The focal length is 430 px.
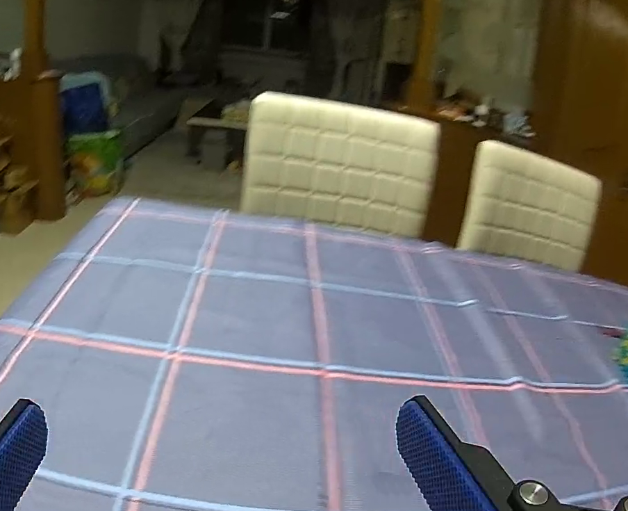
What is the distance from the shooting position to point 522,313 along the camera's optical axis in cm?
63.3

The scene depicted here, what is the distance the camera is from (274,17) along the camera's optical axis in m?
5.425

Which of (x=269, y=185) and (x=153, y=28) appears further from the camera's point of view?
(x=153, y=28)

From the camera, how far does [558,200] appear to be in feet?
3.070

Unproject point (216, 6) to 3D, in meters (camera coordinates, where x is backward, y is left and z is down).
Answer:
(-5.243, 1.188, -3.553)

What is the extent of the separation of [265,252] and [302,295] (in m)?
0.118

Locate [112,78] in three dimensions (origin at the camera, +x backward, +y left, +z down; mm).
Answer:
(-4057, 2109, -2009)

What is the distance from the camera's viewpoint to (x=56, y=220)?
220.3cm

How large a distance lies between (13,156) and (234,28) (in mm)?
4426

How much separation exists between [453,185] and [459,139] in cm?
23.7

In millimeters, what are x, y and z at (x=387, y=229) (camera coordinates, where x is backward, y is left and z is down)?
(-933, -162, -58)

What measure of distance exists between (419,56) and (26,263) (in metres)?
2.249

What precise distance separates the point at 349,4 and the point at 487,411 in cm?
604.0

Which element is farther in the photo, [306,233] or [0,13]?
[0,13]

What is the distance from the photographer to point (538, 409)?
437 millimetres

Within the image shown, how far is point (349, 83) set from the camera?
18.656 ft

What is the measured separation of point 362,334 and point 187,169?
3.146 metres

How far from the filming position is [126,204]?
70.9cm

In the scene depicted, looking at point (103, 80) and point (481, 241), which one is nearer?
point (481, 241)

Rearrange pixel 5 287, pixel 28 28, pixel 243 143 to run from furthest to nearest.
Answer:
pixel 243 143 > pixel 28 28 > pixel 5 287

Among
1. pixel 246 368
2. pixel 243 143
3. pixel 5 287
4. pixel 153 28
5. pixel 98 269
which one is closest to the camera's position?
pixel 246 368

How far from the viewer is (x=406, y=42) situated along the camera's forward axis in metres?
4.430

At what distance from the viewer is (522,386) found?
0.469 metres
